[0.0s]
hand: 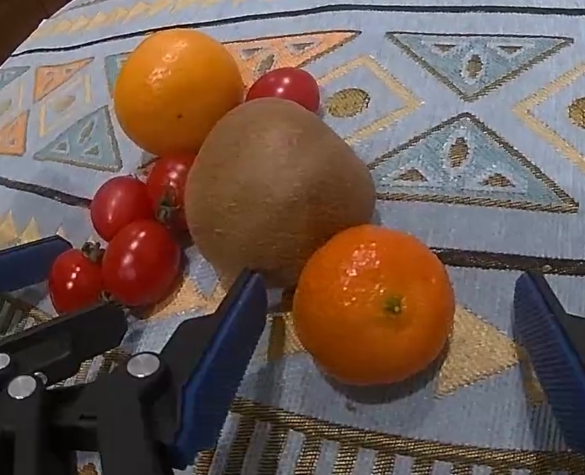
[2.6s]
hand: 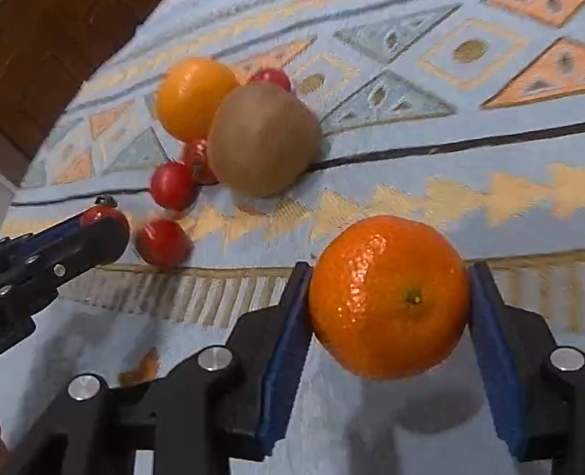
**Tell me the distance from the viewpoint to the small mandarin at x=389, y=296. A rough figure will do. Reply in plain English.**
About 99 mm.

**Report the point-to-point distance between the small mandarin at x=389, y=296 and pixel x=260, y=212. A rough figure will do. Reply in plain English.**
Best guess: 143 mm.

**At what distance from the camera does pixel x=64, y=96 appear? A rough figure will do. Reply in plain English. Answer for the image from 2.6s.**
Estimated at 1236 mm.

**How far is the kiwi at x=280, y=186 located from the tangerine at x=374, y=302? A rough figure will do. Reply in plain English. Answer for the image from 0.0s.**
That's roughly 40 mm.

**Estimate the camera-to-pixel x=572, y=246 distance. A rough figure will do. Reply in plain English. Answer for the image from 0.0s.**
It's 121 mm away.

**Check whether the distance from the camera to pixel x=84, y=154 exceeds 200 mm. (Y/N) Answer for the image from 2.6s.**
Y

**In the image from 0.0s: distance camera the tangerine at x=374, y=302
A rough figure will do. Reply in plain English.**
Approximately 103 mm.

